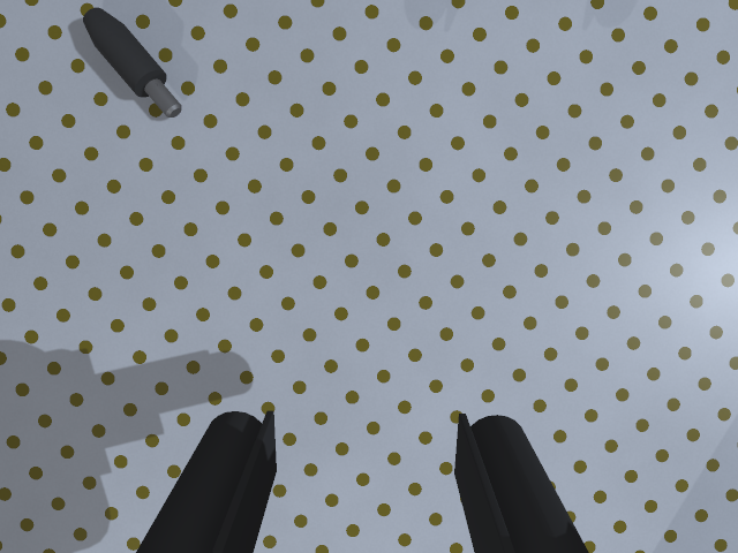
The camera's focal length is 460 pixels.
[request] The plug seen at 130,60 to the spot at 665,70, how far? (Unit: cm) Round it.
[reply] The direct distance between the plug seen at 130,60 and the spot at 665,70 works out to 16 centimeters.
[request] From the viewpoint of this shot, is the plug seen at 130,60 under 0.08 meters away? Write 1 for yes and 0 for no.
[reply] 0
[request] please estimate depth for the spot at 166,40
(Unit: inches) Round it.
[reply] In camera coordinates, the spot at 166,40 has a depth of 6 inches.
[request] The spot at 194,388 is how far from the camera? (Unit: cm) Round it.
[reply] Measured from the camera, the spot at 194,388 is 14 centimeters away.
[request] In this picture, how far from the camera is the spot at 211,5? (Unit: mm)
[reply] Along the camera's viewing axis, the spot at 211,5 is 140 millimeters out.
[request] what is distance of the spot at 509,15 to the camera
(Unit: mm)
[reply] The camera sees the spot at 509,15 at a depth of 142 millimeters.
